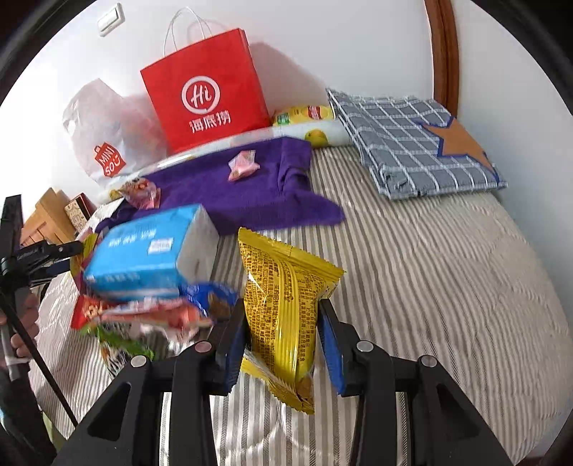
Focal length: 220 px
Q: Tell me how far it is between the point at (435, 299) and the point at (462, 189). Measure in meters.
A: Approximately 0.188 m.
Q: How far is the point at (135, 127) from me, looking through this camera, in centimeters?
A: Roughly 37.1 cm.
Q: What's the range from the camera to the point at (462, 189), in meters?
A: It's 0.225 m away.
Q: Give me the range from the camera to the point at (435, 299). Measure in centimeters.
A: Somewhere near 15.6 cm.
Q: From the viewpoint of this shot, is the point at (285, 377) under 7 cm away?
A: Nope.
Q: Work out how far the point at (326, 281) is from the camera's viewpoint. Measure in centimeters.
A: Estimated at 11.9 cm.
